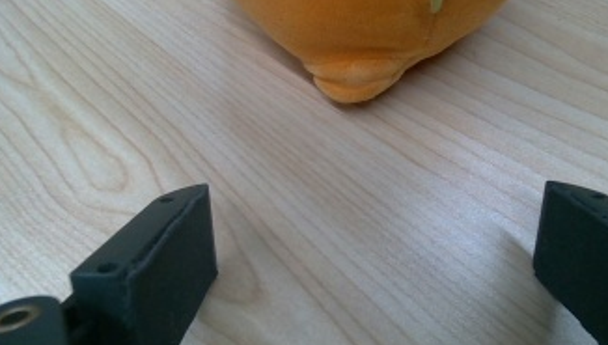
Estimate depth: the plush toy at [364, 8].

The depth is 3.6 inches.

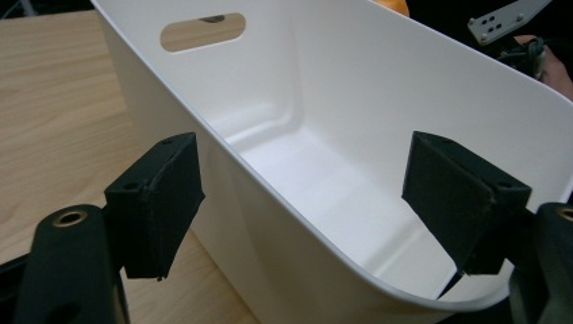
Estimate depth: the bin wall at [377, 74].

The depth is 10.5 inches.

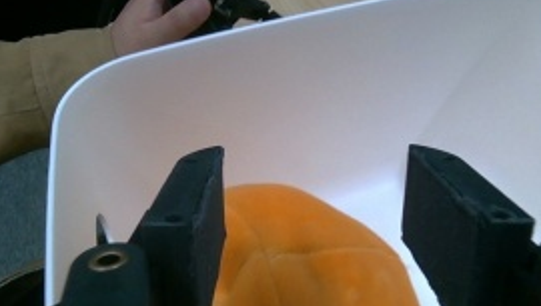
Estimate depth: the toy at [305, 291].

The depth is 4.9 inches.

